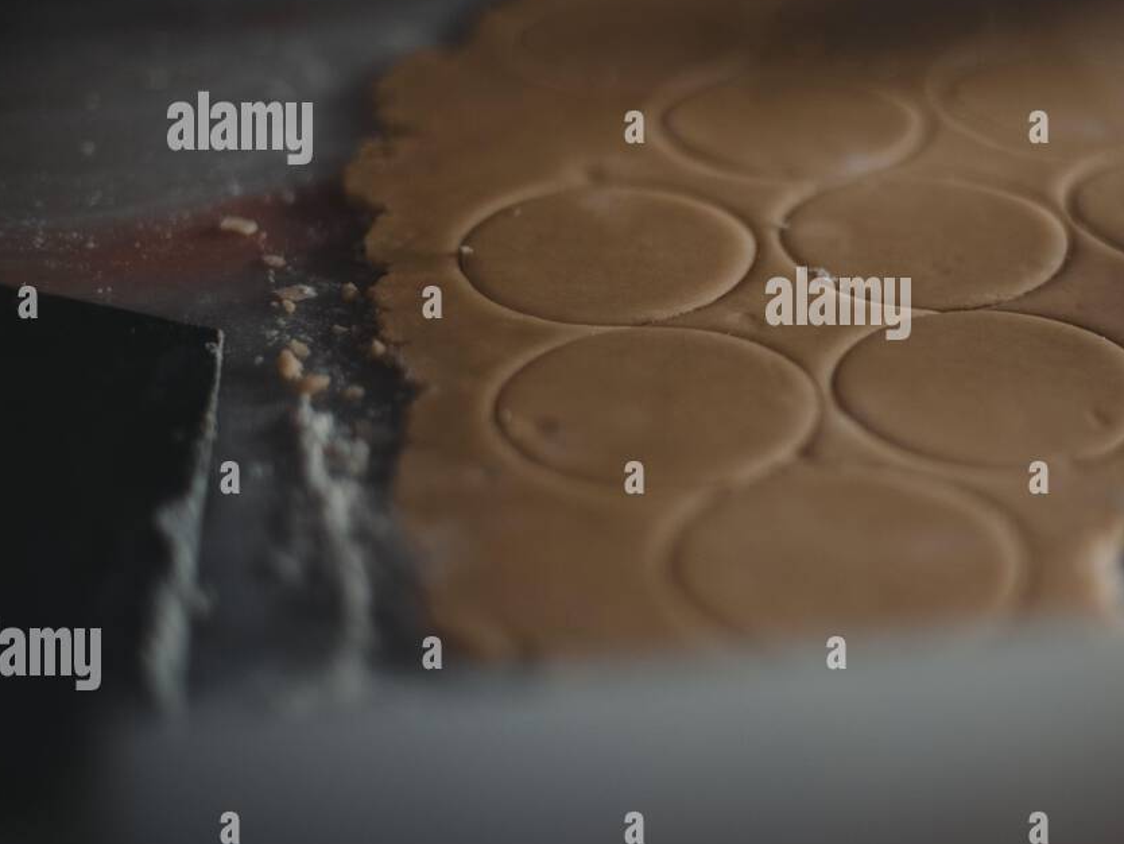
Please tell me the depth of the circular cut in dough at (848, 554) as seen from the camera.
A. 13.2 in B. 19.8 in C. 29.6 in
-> B
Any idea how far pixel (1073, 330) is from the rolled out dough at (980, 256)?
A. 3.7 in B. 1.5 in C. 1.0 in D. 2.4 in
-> B
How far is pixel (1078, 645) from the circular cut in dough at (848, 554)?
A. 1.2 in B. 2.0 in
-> B
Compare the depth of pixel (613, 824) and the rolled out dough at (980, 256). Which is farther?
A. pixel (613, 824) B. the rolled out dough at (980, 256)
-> B
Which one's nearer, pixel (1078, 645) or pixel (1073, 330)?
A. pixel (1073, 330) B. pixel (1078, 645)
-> B
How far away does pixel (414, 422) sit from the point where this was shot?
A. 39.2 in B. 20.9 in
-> B
